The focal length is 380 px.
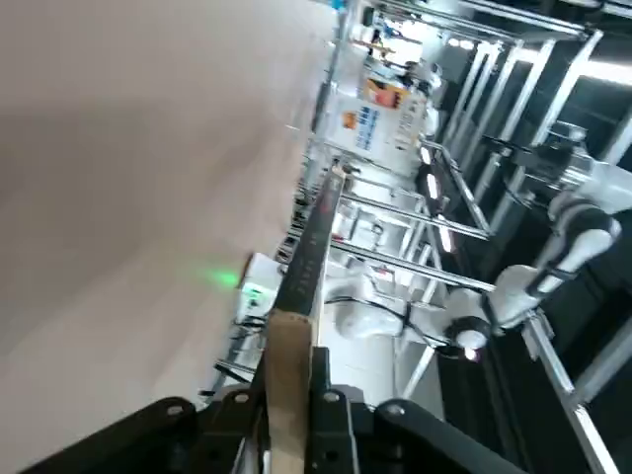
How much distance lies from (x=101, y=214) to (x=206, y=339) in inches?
23.51

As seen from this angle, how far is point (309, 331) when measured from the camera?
10.6 centimetres

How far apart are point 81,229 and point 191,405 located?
11.83 inches

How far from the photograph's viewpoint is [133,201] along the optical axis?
42.0cm

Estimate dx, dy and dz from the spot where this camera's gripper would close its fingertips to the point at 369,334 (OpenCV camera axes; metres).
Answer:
(0.156, 0.211, 0.936)

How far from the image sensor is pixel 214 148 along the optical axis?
2.004ft

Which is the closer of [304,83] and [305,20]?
[305,20]

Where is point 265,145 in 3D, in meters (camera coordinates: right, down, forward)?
(-0.128, -0.235, 0.929)

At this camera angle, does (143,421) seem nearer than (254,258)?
Yes

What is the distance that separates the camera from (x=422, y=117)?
1268mm

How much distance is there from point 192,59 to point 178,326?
0.443m

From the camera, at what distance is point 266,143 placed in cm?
93.4

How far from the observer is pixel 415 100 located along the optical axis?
1267 millimetres

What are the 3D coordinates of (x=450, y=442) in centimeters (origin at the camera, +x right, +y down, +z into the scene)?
(3.1, 4.7, 8.9)

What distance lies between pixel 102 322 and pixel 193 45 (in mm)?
336

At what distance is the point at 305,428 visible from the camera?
11.6 cm

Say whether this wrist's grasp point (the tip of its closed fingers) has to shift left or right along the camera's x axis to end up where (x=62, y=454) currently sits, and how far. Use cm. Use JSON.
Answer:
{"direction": "left", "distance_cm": 4.9}

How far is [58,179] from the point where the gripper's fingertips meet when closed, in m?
0.264

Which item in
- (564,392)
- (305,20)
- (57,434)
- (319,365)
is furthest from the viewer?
(564,392)

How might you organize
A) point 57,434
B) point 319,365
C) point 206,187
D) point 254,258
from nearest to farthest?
point 319,365, point 57,434, point 206,187, point 254,258

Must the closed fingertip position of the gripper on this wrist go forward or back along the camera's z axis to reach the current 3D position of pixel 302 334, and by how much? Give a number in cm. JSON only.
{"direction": "back", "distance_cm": 5.0}

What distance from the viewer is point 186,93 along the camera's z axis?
466mm

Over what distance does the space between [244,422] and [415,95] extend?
4.372 ft

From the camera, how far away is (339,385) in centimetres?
12.3

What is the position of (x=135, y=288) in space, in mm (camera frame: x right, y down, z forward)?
(-230, 59, 483)

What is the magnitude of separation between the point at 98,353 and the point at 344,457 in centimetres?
44.8

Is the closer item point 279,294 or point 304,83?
point 279,294
